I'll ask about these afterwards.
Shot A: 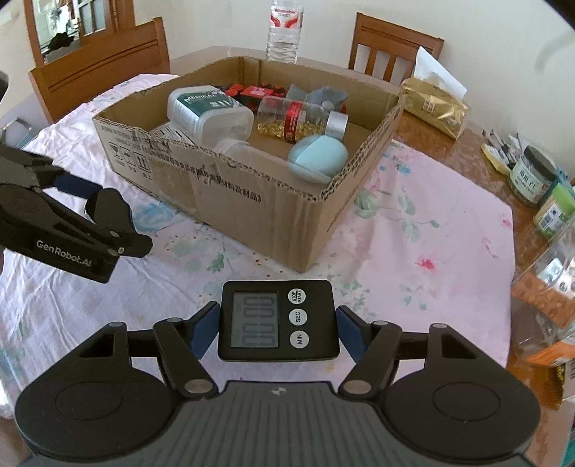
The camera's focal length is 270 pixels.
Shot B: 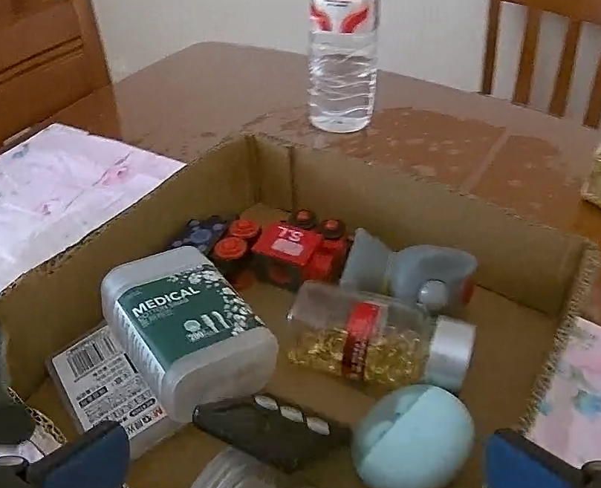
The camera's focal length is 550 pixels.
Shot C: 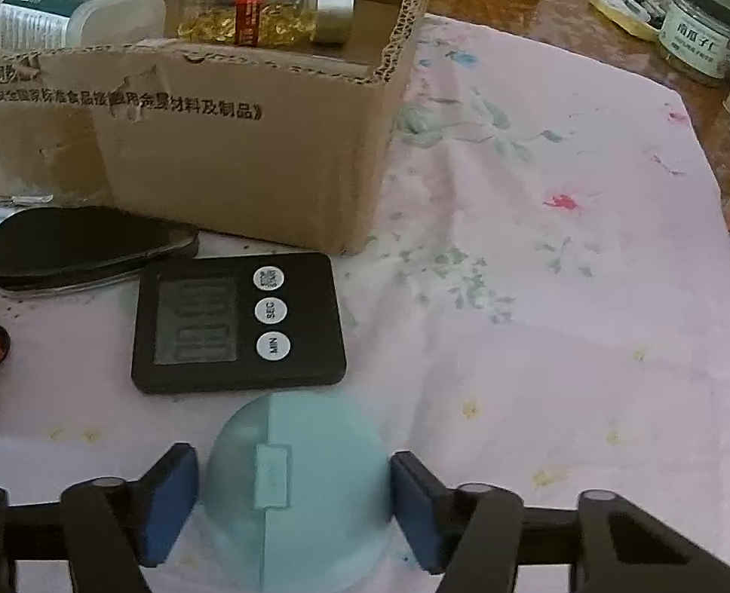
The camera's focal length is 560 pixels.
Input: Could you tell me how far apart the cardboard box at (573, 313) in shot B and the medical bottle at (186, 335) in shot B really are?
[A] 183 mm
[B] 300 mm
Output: [A]
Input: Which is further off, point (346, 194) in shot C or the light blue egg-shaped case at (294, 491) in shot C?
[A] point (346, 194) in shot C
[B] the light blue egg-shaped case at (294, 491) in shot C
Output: [A]
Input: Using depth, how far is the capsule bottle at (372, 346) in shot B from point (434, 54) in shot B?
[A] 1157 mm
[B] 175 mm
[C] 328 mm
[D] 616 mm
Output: [A]
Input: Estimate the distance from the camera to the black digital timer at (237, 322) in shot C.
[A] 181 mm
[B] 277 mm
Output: [A]
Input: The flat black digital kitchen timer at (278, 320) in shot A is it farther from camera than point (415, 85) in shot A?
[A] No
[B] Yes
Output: [A]
